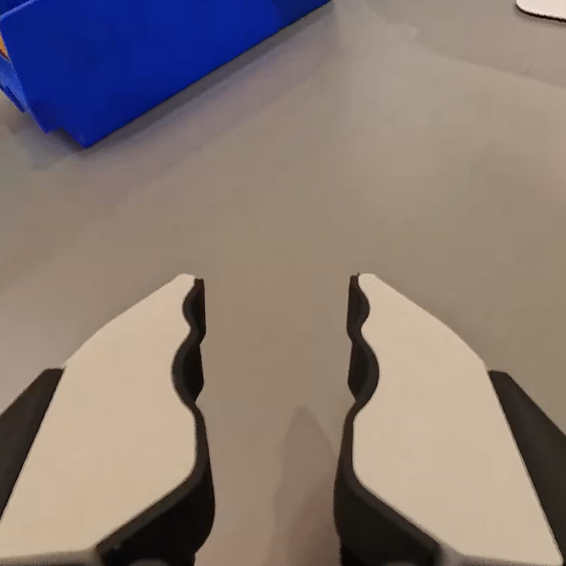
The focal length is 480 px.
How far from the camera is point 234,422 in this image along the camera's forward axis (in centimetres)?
20.3

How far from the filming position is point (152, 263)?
28.4 cm

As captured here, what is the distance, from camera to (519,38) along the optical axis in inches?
13.53

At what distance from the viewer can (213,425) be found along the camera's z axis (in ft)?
0.67

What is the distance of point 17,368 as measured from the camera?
25.5 cm

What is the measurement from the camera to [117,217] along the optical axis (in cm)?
32.2
